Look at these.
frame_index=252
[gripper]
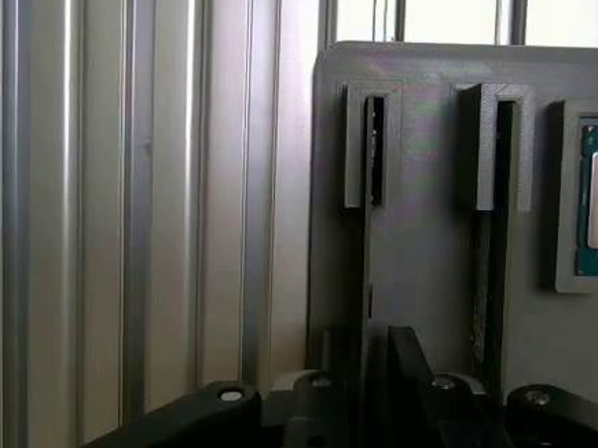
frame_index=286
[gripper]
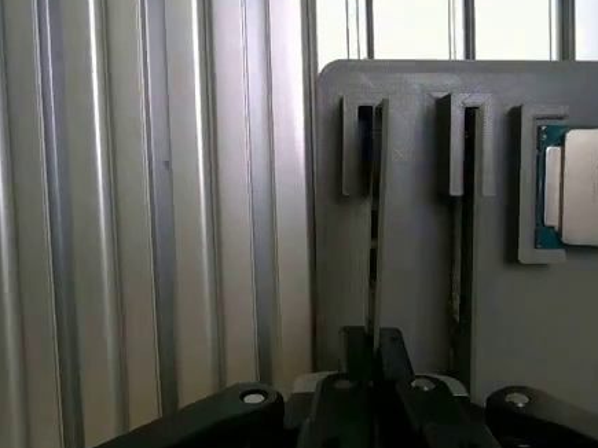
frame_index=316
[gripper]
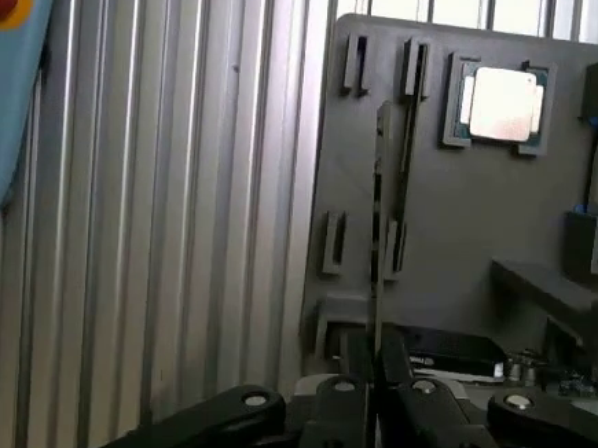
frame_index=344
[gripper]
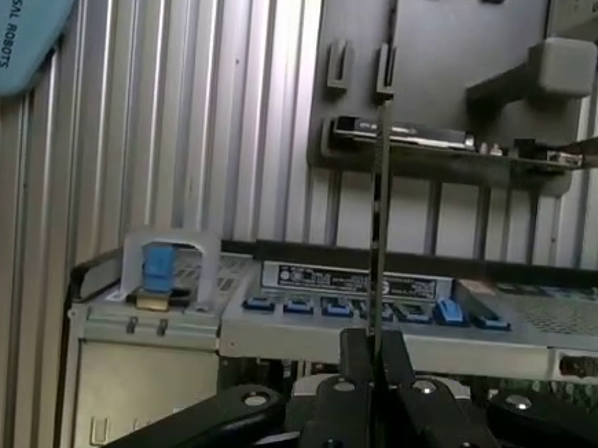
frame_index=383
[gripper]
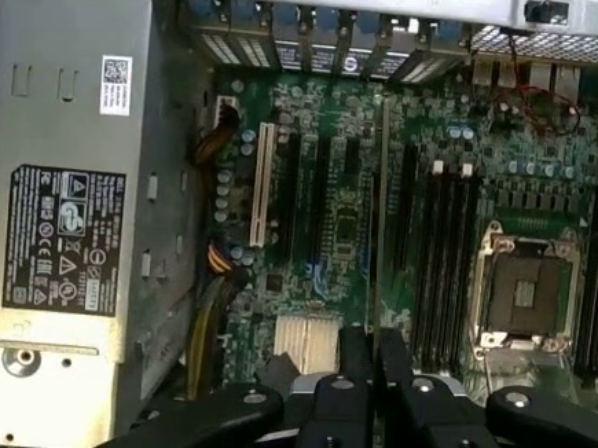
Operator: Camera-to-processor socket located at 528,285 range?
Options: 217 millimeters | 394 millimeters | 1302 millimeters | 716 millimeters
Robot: 394 millimeters
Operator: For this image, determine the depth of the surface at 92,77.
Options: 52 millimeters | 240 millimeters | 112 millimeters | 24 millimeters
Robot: 240 millimeters
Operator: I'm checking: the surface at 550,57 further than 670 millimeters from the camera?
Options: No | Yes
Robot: No
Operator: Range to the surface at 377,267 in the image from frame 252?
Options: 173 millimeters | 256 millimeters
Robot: 173 millimeters
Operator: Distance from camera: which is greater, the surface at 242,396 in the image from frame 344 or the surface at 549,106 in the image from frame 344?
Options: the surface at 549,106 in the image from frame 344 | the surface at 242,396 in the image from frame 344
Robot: the surface at 549,106 in the image from frame 344
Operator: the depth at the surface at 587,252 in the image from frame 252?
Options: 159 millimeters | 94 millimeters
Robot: 159 millimeters
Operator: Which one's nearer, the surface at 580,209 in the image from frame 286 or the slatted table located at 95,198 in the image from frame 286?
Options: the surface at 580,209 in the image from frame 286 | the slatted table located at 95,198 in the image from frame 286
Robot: the surface at 580,209 in the image from frame 286
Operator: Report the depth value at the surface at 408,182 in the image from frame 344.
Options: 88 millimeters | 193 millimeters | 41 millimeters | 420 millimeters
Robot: 420 millimeters
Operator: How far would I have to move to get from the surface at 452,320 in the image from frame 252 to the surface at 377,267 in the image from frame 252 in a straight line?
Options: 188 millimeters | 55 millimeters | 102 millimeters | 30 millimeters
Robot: 30 millimeters
